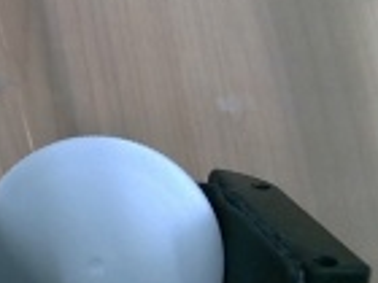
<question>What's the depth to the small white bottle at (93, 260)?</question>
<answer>approximately 3.3 in</answer>
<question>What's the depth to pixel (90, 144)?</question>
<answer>approximately 3.5 in</answer>
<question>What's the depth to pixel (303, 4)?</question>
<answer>approximately 6.1 in</answer>
